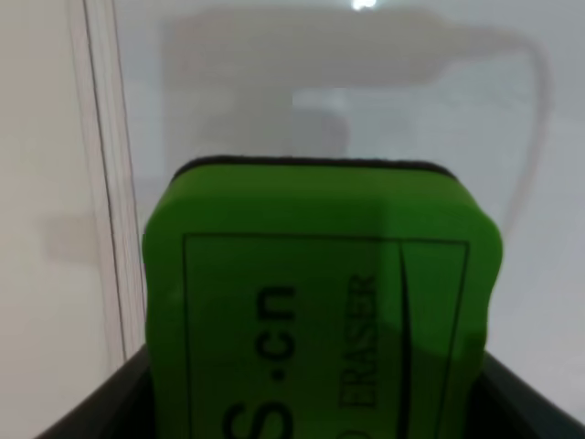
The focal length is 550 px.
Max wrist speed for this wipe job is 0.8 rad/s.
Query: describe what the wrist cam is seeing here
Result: A green block with rounded corners and dark printed lettering fills the lower middle of the view, with dark gripper parts at the bottom on either side. Behind it is a pale, glossy surface with soft reflections and a bright spot at the top. A thin double line runs down the left side.
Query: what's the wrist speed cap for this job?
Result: 0.8 rad/s
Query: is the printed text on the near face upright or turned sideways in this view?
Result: The text is turned sideways, running vertically in the image.
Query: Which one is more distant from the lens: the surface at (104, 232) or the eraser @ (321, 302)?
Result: Looking at the surface at (104, 232) and the eraser @ (321, 302), the one further back is the surface at (104, 232).
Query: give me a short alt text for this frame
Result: Green eraser in front of a pale glossy surface
